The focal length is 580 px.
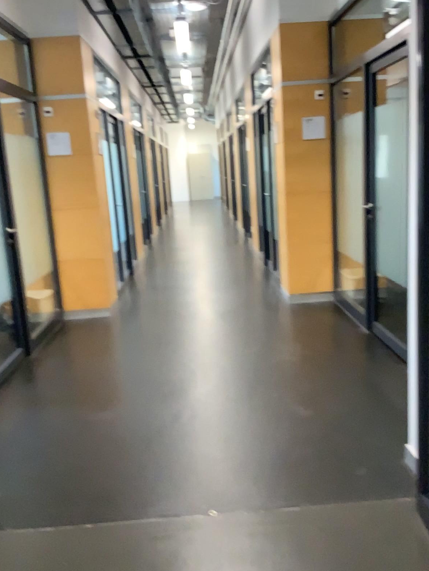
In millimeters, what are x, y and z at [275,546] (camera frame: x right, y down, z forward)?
(227, 973, 2177)

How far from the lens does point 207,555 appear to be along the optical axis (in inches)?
85.0

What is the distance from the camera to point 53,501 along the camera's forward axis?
2.58 meters

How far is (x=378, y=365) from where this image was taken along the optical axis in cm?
398

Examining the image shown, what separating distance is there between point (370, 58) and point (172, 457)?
2.95m

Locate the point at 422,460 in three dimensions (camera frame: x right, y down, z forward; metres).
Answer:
(0.85, 0.71, 2.37)

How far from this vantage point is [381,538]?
218 cm

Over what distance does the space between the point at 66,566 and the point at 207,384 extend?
178cm

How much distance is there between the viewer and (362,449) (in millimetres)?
2840

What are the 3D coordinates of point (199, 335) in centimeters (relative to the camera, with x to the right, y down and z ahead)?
(-13, 42, 495)

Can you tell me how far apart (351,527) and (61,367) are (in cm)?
269

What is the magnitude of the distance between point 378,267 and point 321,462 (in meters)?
2.04

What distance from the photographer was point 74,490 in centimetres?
265

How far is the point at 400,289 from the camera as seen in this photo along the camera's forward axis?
12.9 feet

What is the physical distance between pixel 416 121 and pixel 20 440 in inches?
99.3

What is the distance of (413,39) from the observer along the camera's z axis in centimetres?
216

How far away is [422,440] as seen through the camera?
237 centimetres

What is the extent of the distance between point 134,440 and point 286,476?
864mm

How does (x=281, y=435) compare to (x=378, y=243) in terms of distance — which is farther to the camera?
(x=378, y=243)
